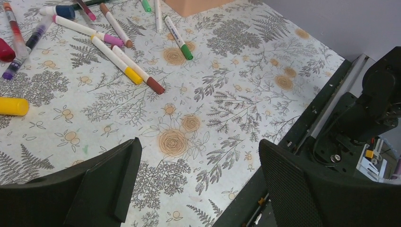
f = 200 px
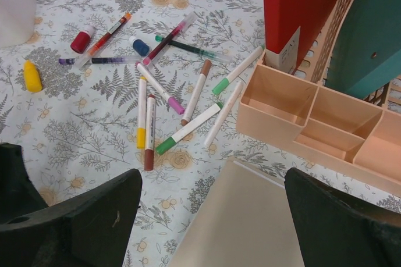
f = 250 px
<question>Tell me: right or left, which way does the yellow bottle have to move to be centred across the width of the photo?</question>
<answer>right</answer>
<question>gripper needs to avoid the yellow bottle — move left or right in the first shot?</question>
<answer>right</answer>
